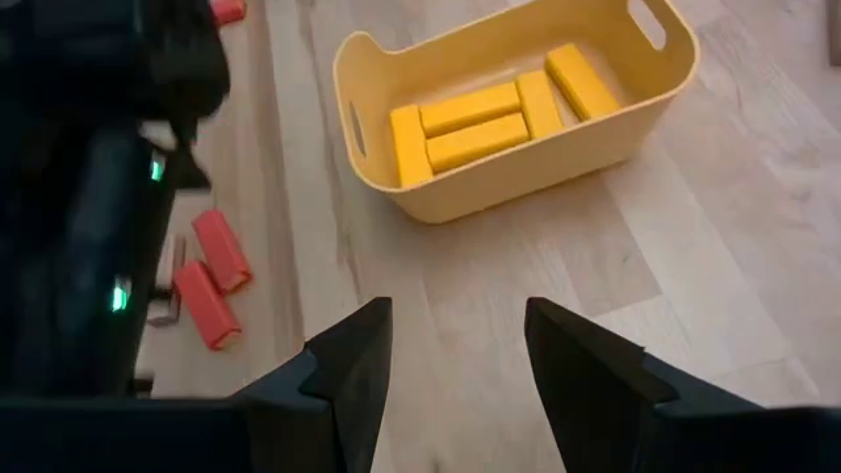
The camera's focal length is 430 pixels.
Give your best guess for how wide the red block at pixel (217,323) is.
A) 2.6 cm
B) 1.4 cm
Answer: A)
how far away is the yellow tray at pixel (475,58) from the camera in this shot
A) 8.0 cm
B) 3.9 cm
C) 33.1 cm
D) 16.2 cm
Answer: C)
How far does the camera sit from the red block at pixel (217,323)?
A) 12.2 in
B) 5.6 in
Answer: A)
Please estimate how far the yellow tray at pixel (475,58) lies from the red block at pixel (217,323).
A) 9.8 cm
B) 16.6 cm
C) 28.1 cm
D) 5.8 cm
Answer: C)
